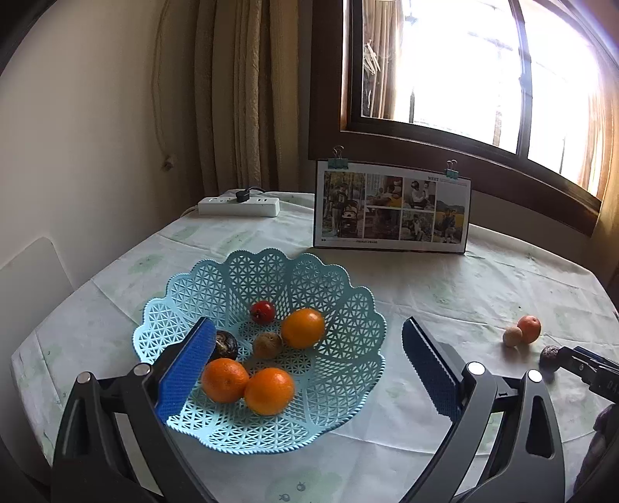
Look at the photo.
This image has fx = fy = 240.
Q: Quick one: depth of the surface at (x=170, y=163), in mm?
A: It's roughly 672 mm from the lens.
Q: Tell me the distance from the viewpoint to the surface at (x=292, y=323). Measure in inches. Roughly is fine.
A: 8 in, roughly.
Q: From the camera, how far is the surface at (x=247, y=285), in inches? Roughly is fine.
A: I'd say 10 in.
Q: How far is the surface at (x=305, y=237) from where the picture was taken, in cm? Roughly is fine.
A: Looks like 42 cm.
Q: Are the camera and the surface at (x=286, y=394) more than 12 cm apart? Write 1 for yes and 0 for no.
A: 1
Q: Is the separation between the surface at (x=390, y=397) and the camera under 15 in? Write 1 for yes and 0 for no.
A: 1
